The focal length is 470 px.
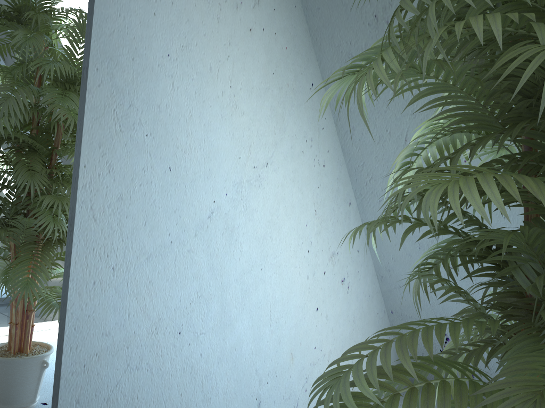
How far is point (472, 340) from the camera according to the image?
1.14 meters

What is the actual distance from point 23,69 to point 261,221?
3.11 ft

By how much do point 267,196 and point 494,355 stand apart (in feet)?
3.76

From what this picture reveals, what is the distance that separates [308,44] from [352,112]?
34 centimetres

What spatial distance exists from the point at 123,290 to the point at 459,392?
0.96 meters

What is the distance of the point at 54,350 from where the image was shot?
1200 millimetres

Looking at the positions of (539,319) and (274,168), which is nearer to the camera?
(539,319)

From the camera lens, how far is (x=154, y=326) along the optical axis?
1421 millimetres

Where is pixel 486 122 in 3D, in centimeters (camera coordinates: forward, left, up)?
(91, -41, 16)

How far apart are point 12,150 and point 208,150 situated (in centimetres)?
61

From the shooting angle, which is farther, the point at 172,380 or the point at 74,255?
the point at 172,380

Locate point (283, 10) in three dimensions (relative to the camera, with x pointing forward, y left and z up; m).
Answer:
(1.83, -0.04, 0.75)

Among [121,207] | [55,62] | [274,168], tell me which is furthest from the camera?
[274,168]

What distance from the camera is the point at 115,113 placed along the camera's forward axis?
1.29 metres

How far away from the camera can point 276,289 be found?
187 cm

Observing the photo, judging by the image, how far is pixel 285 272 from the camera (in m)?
1.91

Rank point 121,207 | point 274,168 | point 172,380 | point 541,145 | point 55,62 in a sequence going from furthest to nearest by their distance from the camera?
point 274,168, point 172,380, point 121,207, point 55,62, point 541,145

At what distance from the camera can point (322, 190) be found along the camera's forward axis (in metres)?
2.09

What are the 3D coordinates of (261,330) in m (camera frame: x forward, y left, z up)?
(1.81, 0.04, -0.49)

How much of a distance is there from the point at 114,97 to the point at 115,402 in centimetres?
85

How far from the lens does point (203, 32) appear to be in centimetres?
152

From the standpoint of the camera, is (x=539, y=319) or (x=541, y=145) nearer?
(x=539, y=319)

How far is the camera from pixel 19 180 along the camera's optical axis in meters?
1.12
